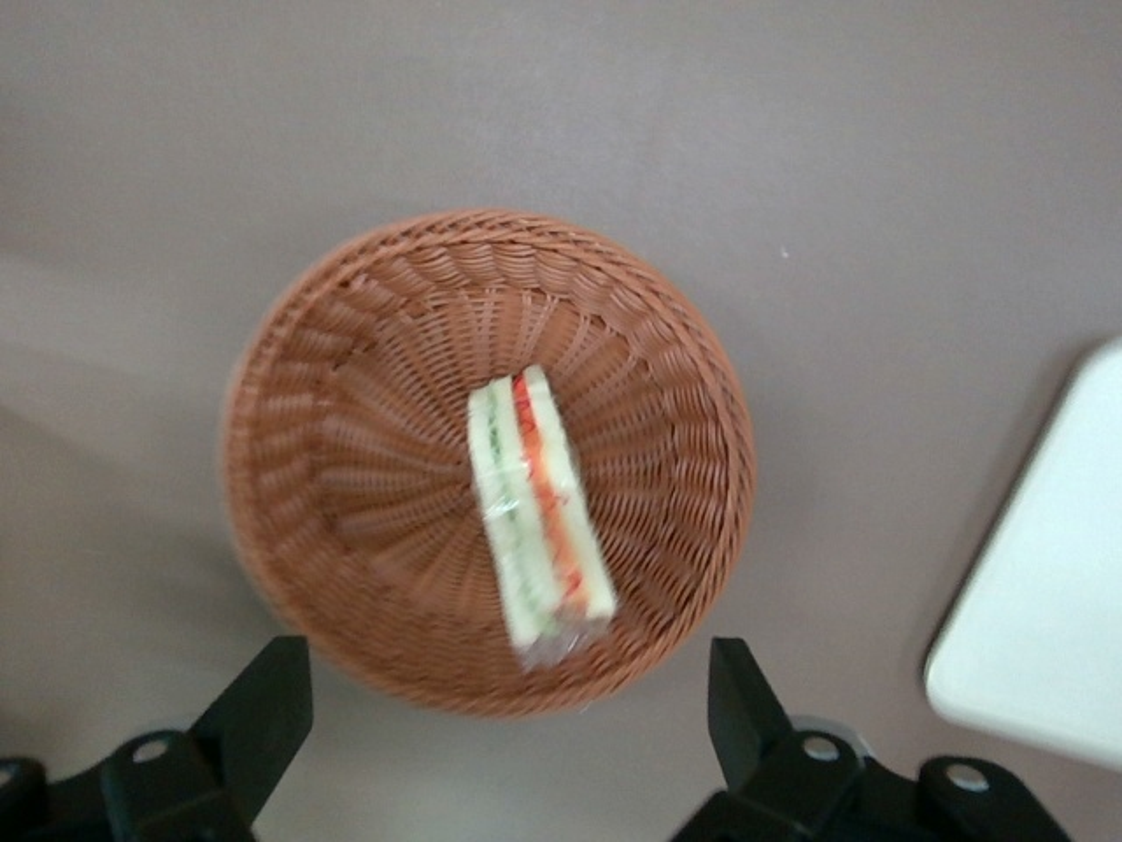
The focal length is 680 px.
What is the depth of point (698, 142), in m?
0.372
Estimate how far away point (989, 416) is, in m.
0.411
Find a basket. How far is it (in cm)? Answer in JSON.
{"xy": [360, 535], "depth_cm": 42.7}
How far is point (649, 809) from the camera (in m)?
0.497
